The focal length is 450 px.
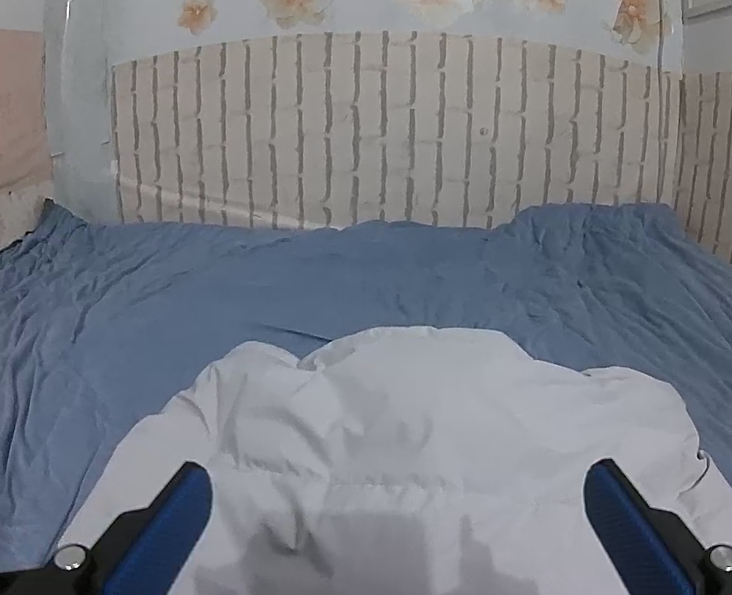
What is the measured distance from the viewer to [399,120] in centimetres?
123.2

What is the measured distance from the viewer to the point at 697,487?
0.269m

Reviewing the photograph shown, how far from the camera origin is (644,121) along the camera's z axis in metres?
1.100

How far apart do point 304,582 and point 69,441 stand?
0.439 m

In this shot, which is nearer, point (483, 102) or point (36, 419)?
point (36, 419)

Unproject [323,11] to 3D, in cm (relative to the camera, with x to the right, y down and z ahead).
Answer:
(-13.4, -83.8, 113.6)

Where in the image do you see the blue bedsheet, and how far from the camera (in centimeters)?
(26, 361), 67.1 centimeters

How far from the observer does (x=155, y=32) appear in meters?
1.218

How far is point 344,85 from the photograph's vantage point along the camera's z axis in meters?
1.216

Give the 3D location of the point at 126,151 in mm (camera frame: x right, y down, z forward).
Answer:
(-844, -525, 1386)

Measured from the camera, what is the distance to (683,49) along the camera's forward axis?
3.247ft

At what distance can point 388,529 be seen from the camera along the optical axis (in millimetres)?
230

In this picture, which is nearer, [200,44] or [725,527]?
[725,527]

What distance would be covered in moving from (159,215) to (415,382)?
141.5 cm

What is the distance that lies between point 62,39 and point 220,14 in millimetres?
693

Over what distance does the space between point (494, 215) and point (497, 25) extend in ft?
1.877

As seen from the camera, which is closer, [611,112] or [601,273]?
[601,273]

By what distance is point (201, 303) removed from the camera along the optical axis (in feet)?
2.826

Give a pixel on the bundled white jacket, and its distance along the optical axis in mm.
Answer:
[416,508], 237 mm
